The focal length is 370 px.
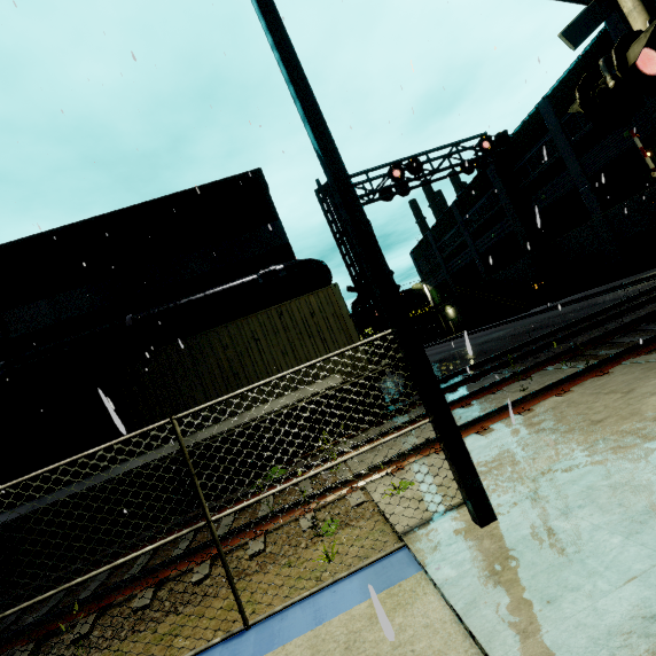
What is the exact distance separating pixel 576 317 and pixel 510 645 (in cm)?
1960

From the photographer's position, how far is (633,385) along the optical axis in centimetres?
508

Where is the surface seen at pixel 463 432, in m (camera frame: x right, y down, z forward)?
(2.22, 1.72, 5.89)

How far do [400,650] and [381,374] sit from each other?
7.82 meters

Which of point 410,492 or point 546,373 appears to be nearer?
point 410,492

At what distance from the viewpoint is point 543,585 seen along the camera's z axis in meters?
2.33

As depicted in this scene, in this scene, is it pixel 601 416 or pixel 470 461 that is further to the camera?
pixel 601 416

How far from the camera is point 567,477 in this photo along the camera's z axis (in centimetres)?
347

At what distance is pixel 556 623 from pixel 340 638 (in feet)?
5.25

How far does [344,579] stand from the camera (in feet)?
11.6

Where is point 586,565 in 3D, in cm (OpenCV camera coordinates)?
(171, 157, 234)

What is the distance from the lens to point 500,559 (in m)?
2.75

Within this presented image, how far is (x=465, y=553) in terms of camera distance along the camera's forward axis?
2995 millimetres

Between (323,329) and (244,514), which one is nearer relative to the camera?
(244,514)

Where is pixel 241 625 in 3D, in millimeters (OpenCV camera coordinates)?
(-851, 2938, 3600)

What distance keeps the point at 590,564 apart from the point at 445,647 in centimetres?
109

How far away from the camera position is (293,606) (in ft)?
11.4

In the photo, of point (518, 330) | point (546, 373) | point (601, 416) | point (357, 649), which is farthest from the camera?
point (518, 330)

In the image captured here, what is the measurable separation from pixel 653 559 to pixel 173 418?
12.6 ft

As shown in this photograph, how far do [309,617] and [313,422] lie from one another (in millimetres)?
6631

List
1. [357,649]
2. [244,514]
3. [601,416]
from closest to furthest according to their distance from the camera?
[357,649] < [601,416] < [244,514]

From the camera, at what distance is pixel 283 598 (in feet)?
11.4

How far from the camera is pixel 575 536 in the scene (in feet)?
8.69
